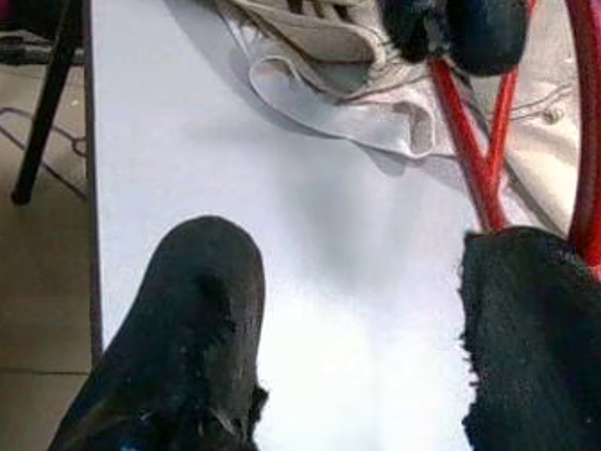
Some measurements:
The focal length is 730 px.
closer to camera: the spot at 102,135 or the spot at 363,111? Answer in a sentence.
In this photo, of the spot at 102,135 and the spot at 363,111, the one closer to the camera is the spot at 102,135.

How far into the scene is the spot at 288,133, counting from the camera? Answer in a sentence.
Relative to the camera, the spot at 288,133 sits at a depth of 400 mm.

Please tell me the depth of the spot at 576,355 as seen from the camera. Answer in a sentence.
The spot at 576,355 has a depth from the camera of 67 mm.

How far back from the lens is the spot at 249,117? Answer in a sentence.
The distance between the lens and the spot at 249,117 is 394 mm.

Let me check the distance from the spot at 566,290 to the spot at 249,117. Answer in a sentence.
The Euclidean distance from the spot at 566,290 to the spot at 249,117 measures 331 mm.

